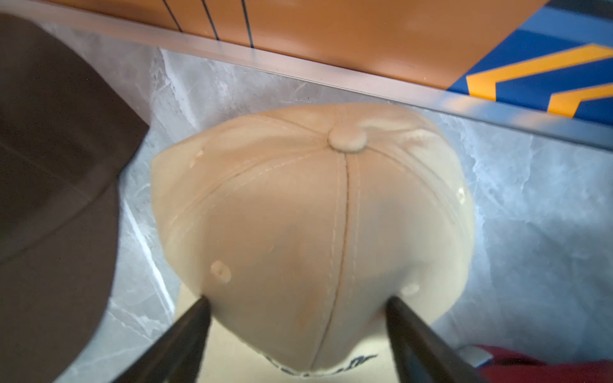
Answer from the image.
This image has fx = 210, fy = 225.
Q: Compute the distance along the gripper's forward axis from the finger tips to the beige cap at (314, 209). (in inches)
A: 0.3
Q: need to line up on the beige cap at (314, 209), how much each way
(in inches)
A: right by 0.2, up by 1.7
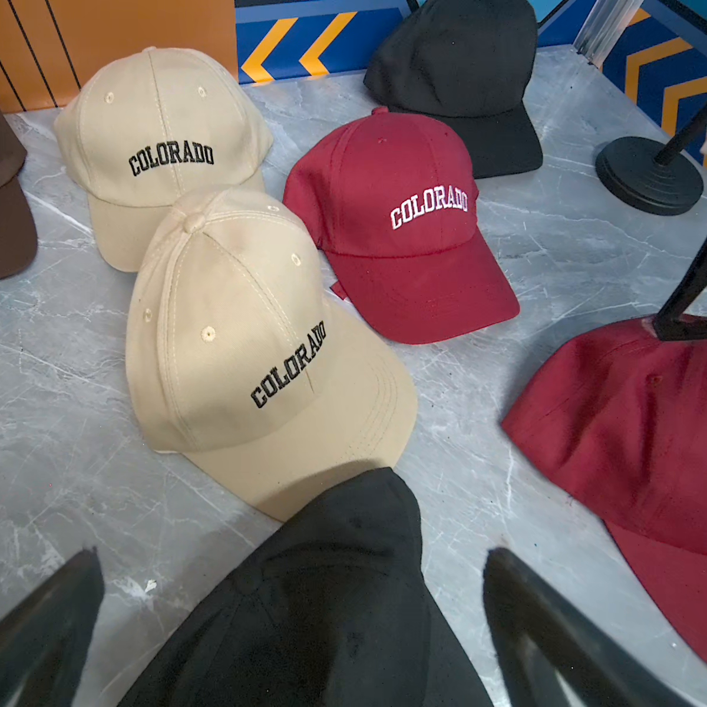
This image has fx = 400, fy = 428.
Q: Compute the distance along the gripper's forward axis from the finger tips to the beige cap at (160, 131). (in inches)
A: 13.2
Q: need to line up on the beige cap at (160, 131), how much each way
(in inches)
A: left by 4.8, up by 3.5
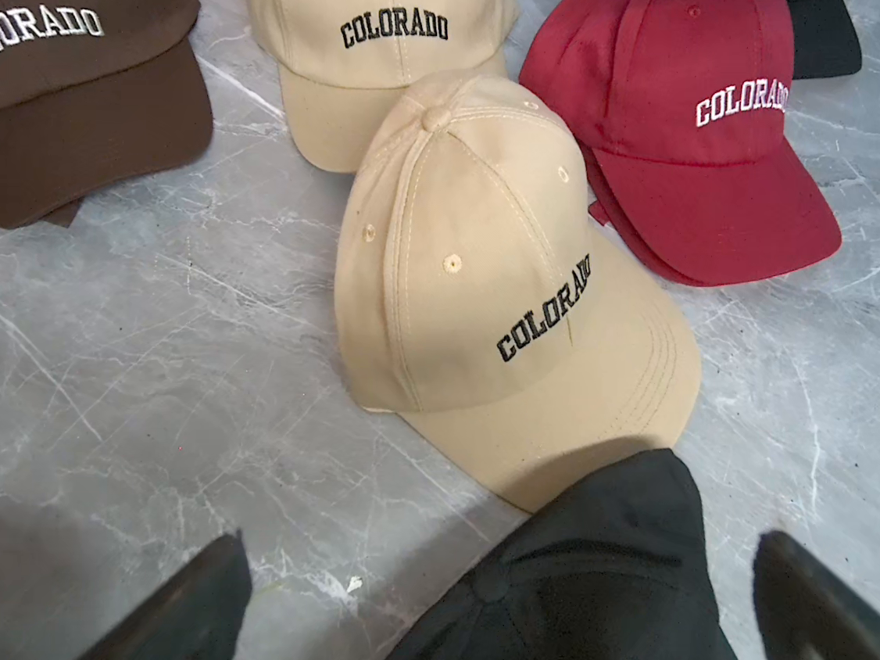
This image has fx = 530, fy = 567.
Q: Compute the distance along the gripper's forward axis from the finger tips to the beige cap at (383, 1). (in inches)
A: 13.5
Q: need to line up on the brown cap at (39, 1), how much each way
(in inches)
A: left by 11.3, up by 3.0
